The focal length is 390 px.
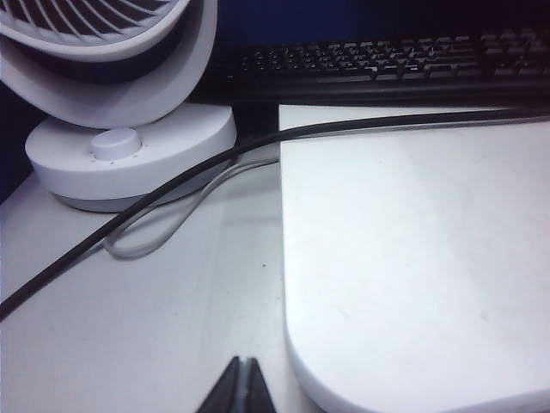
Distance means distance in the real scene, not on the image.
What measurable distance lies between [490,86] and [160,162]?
28.9 centimetres

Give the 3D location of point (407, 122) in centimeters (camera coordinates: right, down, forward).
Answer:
(10.3, -7.0, 32.2)

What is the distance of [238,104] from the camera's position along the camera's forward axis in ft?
1.317

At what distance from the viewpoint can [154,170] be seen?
32.1 cm

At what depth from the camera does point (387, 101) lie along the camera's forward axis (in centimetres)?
36.6

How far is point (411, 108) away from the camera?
36.2cm

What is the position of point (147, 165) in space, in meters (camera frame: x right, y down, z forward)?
(-0.110, -0.034, 0.318)

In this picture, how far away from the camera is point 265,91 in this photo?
0.391 m

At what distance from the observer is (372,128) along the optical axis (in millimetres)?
331

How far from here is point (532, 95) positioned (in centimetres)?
34.0

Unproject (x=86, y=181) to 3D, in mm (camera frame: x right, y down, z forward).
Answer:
(-163, -22, 326)

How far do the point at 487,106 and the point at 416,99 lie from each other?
6.2 cm

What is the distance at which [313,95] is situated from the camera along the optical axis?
14.86 inches

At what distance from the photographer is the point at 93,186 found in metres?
0.325
